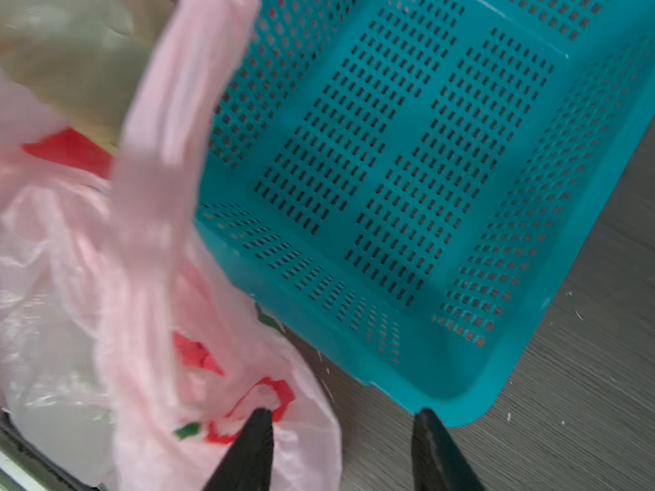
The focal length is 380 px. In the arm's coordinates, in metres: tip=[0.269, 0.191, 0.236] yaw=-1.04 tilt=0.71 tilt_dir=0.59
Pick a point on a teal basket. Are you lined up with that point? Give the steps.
Teal basket: pixel (482, 20)
Where the gripper would land if it went straight down: (368, 364)
Offset right in the image ≈ 0.104 m
Offset up in the image ≈ 0.270 m
Image right, in the arm's axes = (cos(yaw), sin(yaw)) = (cos(-1.04), sin(-1.04)) = (0.506, -0.862)
Image up, in the arm's axes = (-sin(yaw), cos(yaw)) = (0.862, 0.506)
Move = offset right * image right + offset up * image up = 0.104 * (0.506, -0.862) + 0.270 * (0.862, 0.506) = (0.285, 0.047) m
New position = tip + move = (0.269, 0.191) + (0.285, 0.047) = (0.554, 0.238) m
Distance to move = sqrt(0.285^2 + 0.047^2) = 0.289 m
Lined up (within 0.02 m)? 0.289 >= 0.02, so no
